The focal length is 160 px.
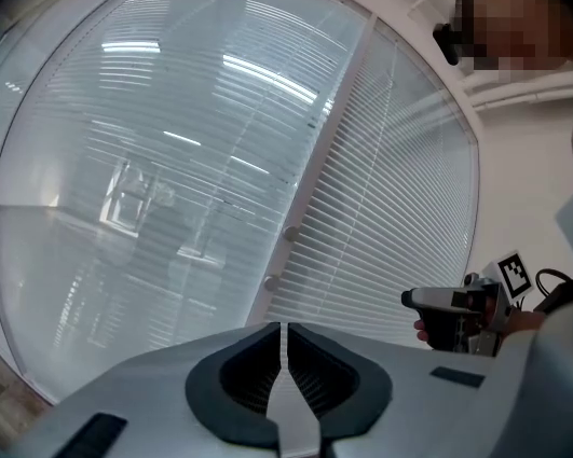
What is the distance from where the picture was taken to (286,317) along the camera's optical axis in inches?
14.75

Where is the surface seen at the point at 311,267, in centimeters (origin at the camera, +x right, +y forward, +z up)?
(6.2, 39.4, -9.6)

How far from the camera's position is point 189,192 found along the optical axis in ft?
0.942

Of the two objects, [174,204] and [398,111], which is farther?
[398,111]

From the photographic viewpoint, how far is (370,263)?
44.7cm

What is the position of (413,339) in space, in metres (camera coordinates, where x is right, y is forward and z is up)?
(0.623, 0.563, -0.524)

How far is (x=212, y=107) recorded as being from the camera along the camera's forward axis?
0.949 feet

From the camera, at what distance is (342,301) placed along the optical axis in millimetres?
423

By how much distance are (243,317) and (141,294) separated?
0.229 metres

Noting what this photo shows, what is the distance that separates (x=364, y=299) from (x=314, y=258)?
0.226 meters

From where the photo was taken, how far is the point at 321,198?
1.301 ft

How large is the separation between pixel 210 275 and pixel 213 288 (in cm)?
2.8

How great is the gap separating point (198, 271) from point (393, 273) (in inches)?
22.44

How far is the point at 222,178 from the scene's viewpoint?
0.304 metres

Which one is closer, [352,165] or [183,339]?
[183,339]

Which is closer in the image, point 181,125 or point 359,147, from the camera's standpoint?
point 181,125

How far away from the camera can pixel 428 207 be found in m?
0.524

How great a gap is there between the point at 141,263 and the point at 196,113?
328mm

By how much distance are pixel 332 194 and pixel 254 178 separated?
7.94 inches

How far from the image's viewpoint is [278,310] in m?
0.369

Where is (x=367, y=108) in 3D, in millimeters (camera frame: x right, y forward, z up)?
(251, 426, 384)
